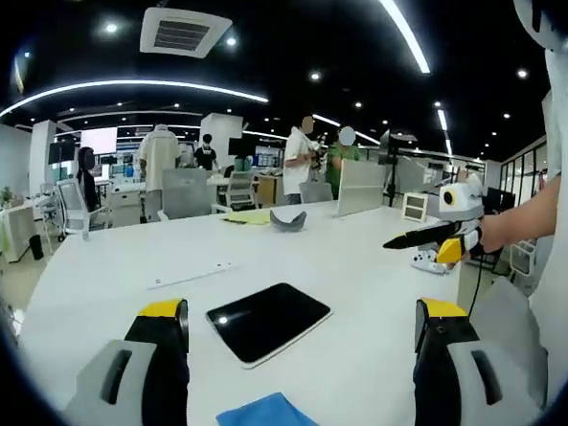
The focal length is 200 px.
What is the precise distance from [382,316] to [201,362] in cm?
37.1

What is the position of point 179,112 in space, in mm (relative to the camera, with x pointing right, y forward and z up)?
(-3182, 4948, 2997)

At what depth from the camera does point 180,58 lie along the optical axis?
240.0 centimetres

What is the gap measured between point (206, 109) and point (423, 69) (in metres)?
5.732

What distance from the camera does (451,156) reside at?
4554 millimetres

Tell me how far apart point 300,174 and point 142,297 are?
5.349 feet

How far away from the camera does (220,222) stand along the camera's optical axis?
3.252 feet

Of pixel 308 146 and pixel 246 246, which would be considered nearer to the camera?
pixel 246 246

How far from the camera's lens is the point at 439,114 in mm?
2929

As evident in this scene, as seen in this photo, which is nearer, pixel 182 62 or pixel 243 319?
pixel 243 319

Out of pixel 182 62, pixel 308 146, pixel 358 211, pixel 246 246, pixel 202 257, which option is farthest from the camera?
pixel 182 62

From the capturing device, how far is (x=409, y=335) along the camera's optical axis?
0.955 feet

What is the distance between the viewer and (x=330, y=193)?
1907mm

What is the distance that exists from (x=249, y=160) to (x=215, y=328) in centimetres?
418.1

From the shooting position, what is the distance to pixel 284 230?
91.2cm

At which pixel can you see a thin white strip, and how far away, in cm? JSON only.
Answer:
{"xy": [191, 275], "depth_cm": 49.8}

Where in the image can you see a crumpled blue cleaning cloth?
[264, 418]

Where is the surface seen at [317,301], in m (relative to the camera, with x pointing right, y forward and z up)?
(0.074, 0.425, -0.201)

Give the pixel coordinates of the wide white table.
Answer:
(112, 266)

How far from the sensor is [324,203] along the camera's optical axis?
167.3 cm
